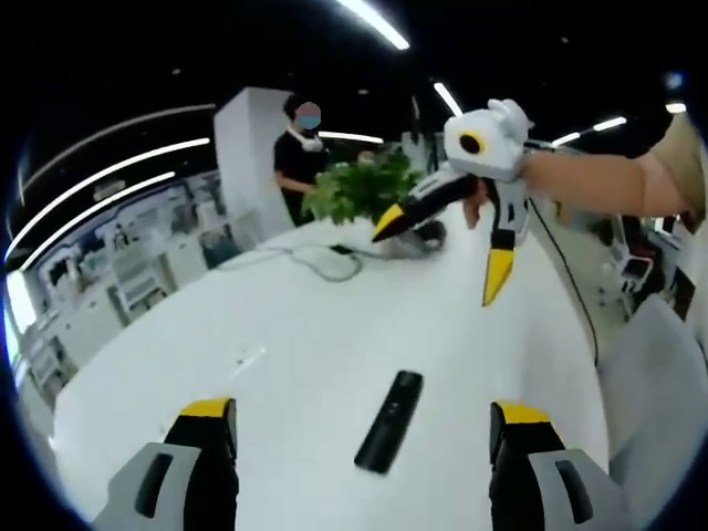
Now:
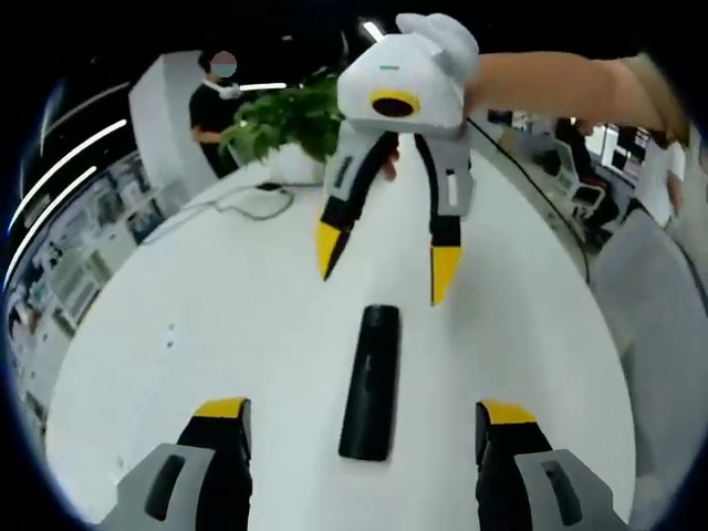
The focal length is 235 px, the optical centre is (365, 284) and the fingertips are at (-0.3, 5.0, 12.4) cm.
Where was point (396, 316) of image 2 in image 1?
[419, 381]
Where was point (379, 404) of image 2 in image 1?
[391, 435]
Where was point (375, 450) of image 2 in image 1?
[380, 466]
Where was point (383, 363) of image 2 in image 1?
[402, 410]
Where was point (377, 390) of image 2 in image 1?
[392, 426]
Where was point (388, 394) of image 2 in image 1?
[399, 430]
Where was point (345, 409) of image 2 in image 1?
[367, 435]
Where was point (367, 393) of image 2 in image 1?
[385, 426]
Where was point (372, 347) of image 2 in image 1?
[397, 399]
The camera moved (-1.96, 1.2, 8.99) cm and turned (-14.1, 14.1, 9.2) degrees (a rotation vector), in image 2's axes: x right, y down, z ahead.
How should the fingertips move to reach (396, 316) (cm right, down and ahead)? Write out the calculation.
In image 1: (419, 381)
Lens distortion: too large to triangulate
Depth ≈ 23.9 cm
Right of the camera = (x − centre x) × depth / focal length = (396 − 365) × 23.9 / 235 = 3.2 cm
Down from the camera = (y − centre y) × depth / focal length = (316 − 284) × 23.9 / 235 = 3.3 cm
From the fingertips = (right, down, depth) − fingertips = (3.2, 3.3, 23.9) − (-0.3, 5.0, 12.4) = (3.5, -1.7, 11.5) cm
Between the fingers? no
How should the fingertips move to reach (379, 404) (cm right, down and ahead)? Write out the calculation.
In image 1: (391, 435)
Lens distortion: too large to triangulate
Depth ≈ 17.2 cm
Right of the camera ≈ 1.2 cm
Down from the camera ≈ 9.7 cm
From the fingertips = (right, down, depth) − fingertips = (1.2, 9.7, 17.2) − (-0.3, 5.0, 12.4) = (1.5, 4.7, 4.8) cm
Between the fingers? no
